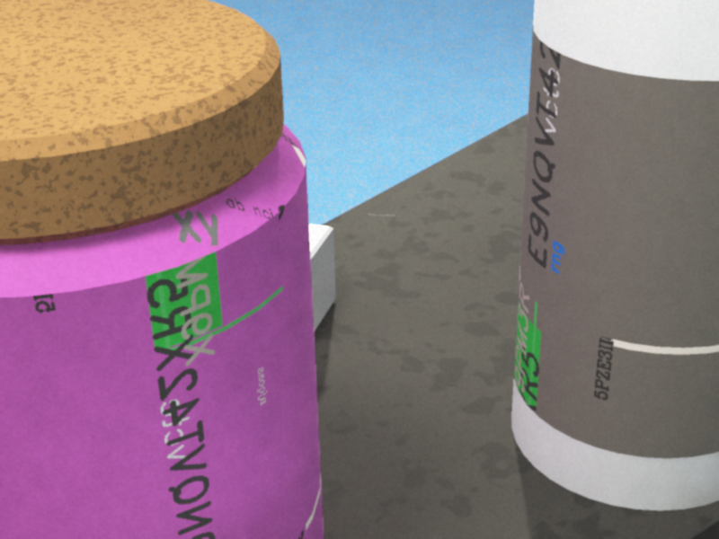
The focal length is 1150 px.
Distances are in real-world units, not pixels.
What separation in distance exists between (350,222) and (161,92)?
231 millimetres

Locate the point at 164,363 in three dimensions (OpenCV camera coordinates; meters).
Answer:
(-0.027, 0.013, 0.162)

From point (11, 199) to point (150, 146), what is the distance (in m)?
0.019

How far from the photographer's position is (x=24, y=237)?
0.150m

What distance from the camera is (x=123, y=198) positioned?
15.1cm

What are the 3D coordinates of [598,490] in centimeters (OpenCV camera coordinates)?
(5.4, 5.0, 26.1)

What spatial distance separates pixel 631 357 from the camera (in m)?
0.242

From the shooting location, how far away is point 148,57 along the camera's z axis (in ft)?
0.563

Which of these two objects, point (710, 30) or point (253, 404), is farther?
point (710, 30)

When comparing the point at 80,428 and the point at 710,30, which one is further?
the point at 710,30

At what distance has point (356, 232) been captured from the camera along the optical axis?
38.2 cm

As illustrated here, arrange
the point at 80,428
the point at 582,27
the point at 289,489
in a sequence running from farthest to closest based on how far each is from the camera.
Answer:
1. the point at 582,27
2. the point at 289,489
3. the point at 80,428

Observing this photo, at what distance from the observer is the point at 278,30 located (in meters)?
2.610

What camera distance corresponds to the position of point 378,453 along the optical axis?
280 mm

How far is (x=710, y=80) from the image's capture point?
0.688 feet

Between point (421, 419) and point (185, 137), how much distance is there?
154mm

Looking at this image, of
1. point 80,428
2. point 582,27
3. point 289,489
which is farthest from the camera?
point 582,27

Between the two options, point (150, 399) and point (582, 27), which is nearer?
point (150, 399)

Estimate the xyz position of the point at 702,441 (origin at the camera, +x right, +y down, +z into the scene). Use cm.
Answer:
(7.5, 3.8, 25.1)

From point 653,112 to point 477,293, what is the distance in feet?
0.449

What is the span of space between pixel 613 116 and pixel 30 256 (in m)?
0.118

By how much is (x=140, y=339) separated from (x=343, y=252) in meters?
0.213

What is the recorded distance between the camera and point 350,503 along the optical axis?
264 millimetres
